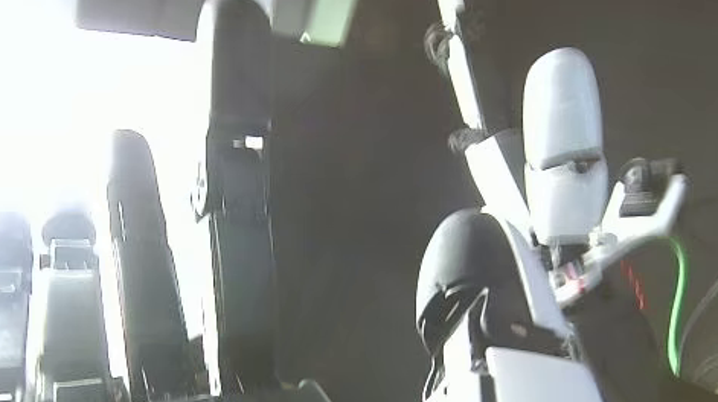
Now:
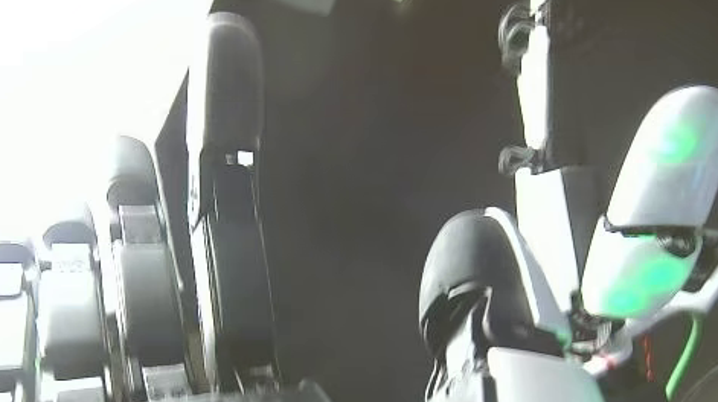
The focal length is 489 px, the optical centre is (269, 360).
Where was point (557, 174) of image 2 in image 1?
[492, 139]
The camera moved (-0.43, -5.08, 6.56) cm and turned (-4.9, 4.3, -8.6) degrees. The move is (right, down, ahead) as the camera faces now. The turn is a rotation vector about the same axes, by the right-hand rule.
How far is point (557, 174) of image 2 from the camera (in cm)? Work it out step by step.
Match in image 1: (492, 139)
Lens distortion: too large to triangulate
Estimated depth ~ 25.0 cm
